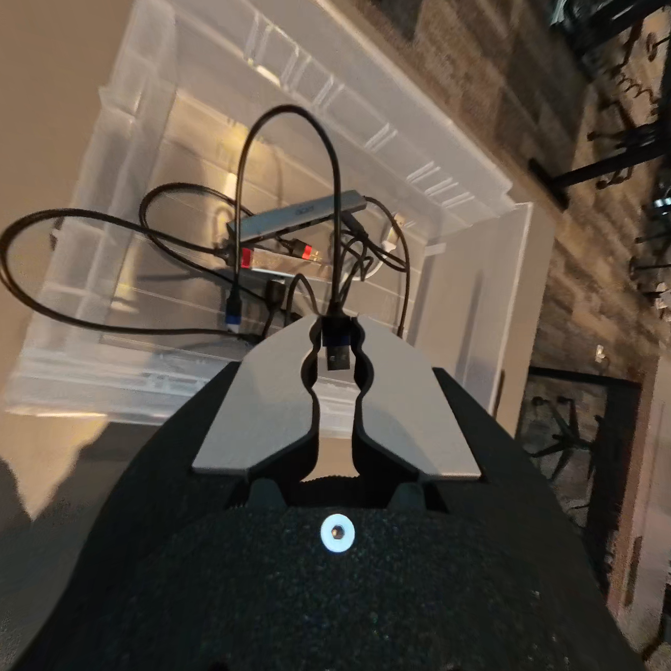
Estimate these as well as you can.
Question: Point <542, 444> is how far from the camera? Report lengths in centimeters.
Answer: 213.1 centimeters

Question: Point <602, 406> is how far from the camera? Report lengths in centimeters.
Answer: 273.9 centimeters

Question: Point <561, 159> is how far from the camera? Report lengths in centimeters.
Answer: 204.0 centimeters

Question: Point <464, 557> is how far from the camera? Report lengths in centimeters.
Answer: 4.7 centimeters

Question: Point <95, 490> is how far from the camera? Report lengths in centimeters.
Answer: 18.6 centimeters

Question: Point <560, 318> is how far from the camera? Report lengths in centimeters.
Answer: 218.5 centimeters

